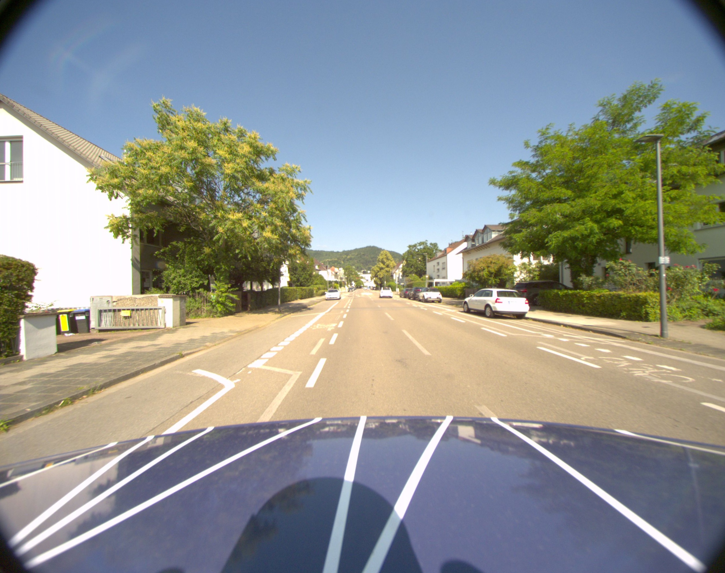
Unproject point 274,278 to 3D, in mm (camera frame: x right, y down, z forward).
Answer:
(-6350, -793, 18105)

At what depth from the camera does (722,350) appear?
21.0 feet

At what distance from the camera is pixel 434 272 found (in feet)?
192

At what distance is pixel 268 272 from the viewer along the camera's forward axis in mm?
16942

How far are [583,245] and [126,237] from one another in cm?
2161

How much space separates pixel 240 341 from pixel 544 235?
51.4ft

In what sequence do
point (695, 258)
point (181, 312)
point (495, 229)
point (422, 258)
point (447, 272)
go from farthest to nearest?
point (422, 258)
point (447, 272)
point (495, 229)
point (695, 258)
point (181, 312)

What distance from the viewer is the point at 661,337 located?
24.1ft

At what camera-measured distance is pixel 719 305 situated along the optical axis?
412 inches

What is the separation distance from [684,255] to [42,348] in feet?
73.1

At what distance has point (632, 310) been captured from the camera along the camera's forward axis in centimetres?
1014

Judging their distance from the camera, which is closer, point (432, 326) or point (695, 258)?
point (432, 326)

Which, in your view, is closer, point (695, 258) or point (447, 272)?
point (695, 258)

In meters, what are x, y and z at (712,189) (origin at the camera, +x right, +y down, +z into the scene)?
(16.64, -4.76, 12.14)

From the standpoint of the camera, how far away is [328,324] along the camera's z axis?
11494mm

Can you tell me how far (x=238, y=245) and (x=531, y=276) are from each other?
23.5m

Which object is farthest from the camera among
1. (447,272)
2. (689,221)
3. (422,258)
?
(422,258)

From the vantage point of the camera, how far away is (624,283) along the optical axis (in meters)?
11.8

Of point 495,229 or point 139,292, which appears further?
point 495,229

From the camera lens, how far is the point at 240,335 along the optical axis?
32.1ft

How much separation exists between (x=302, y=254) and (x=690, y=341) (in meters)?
16.3

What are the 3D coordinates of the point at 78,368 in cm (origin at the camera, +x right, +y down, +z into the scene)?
(-613, 169, 547)

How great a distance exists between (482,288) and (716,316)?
49.4 ft
